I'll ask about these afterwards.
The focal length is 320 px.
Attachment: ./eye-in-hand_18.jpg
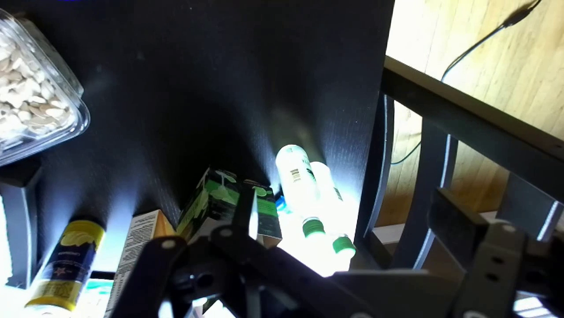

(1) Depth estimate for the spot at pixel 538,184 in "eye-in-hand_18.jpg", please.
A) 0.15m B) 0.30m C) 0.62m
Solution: B
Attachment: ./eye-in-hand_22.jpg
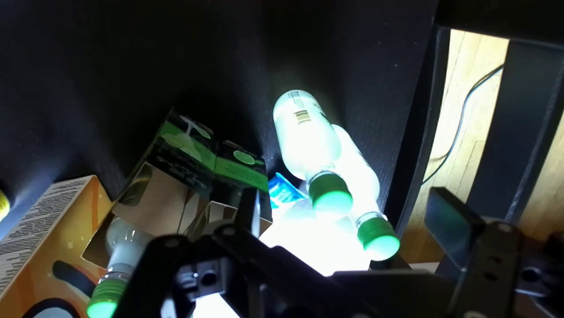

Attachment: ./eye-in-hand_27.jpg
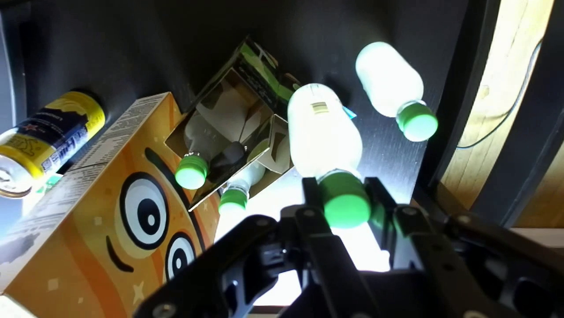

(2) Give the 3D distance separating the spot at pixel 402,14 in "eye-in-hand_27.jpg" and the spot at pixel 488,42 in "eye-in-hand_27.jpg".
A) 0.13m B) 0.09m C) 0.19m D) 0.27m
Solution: A
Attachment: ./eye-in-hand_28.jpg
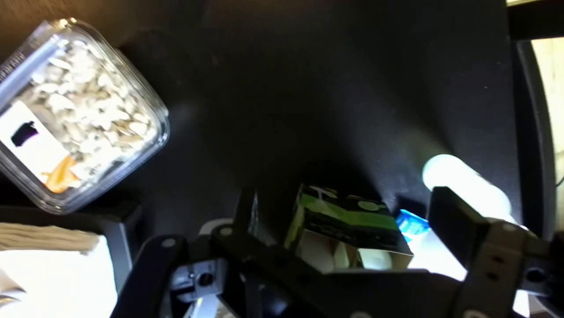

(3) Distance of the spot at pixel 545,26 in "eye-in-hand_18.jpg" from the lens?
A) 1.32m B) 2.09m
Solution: A
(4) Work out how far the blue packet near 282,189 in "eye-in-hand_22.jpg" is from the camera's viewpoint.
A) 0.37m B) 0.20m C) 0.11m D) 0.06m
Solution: A
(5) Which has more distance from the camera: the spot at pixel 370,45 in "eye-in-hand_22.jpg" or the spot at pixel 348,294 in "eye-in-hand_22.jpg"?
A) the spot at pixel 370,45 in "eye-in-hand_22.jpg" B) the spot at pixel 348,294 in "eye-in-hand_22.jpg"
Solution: A
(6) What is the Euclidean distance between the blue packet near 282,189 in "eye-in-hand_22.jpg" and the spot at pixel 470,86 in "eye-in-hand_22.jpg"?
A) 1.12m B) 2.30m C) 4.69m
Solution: A
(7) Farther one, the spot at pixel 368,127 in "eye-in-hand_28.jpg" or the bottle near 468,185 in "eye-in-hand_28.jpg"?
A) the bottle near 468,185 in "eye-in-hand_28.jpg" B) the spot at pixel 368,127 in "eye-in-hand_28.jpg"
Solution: B
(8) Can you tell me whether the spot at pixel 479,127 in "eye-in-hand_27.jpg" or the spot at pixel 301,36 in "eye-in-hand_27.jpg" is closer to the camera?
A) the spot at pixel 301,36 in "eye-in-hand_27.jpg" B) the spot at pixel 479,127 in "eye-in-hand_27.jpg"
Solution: A
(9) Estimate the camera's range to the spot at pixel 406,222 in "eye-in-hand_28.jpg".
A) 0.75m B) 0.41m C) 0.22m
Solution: B
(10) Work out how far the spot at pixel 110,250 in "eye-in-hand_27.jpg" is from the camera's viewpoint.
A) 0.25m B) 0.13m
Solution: A
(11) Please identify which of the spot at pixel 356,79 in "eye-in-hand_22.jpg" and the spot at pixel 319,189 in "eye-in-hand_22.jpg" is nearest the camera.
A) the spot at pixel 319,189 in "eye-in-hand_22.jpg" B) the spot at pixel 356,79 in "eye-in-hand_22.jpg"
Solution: A
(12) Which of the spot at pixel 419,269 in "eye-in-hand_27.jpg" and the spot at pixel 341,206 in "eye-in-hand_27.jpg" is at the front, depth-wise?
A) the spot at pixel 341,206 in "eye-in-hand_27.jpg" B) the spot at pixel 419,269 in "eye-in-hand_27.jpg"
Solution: B
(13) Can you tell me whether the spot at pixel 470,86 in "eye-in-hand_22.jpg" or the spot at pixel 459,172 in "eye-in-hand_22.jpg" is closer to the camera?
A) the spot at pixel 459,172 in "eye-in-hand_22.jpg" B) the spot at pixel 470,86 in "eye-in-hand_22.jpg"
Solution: B
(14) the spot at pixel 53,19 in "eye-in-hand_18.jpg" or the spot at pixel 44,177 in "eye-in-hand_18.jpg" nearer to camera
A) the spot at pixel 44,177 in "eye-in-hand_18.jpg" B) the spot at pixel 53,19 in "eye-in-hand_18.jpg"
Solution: B
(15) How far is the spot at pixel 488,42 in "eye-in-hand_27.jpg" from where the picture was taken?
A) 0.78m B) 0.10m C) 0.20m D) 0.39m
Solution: D
